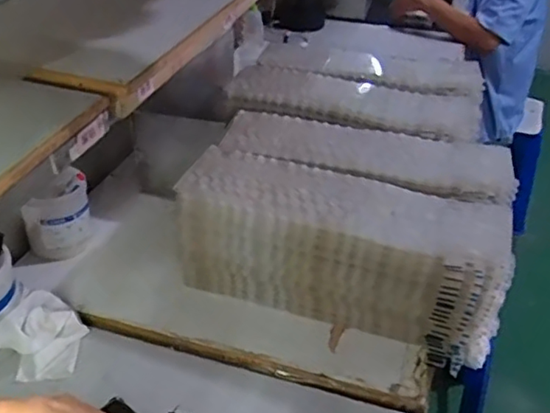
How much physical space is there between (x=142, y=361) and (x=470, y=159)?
55.6 centimetres

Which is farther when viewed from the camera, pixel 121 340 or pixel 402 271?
pixel 121 340

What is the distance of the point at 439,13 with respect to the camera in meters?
1.92

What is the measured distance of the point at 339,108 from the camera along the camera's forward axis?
3.467 ft

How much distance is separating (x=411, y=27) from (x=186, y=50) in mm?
1465

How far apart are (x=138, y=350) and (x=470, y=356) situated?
0.44 m

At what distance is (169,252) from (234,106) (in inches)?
13.79

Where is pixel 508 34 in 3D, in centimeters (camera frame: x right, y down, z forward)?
(76.1, -56.1, 190.5)

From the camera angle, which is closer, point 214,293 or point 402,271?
point 402,271

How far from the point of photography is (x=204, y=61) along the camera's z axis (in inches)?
58.67

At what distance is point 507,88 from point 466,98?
1148mm

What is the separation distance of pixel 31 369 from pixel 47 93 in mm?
366

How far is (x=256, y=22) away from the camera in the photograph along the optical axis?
67.73 inches

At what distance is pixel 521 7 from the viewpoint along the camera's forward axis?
181.5cm

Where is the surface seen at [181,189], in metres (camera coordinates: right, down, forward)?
(-0.130, -0.023, 0.812)

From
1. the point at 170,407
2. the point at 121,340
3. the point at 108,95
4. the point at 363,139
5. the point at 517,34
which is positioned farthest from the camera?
the point at 517,34

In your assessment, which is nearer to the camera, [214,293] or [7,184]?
[7,184]

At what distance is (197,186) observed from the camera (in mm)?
808

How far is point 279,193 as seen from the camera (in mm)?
795

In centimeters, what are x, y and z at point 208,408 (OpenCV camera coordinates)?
(-8.1, 24.5, 70.6)

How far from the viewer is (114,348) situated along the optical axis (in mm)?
788

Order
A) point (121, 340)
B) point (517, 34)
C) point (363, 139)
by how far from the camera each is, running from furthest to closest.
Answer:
point (517, 34)
point (363, 139)
point (121, 340)

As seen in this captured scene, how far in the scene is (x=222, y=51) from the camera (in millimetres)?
1473
